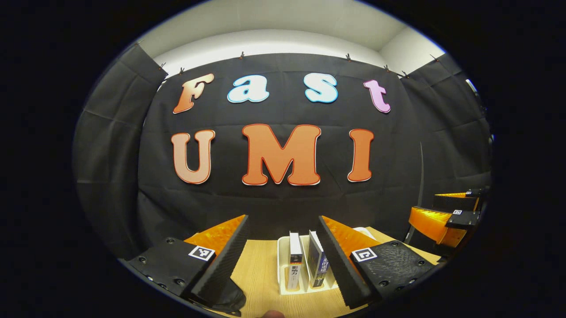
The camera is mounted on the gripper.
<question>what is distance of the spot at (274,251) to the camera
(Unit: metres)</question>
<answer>0.587 metres</answer>
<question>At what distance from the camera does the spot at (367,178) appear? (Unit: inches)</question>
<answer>26.0 inches</answer>
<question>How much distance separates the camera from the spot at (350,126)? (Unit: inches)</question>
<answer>26.3 inches</answer>
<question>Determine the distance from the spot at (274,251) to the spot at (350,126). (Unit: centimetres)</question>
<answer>83.9 centimetres</answer>
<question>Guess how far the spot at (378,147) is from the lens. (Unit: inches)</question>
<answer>26.1 inches</answer>
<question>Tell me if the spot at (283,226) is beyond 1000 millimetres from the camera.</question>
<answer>nope</answer>
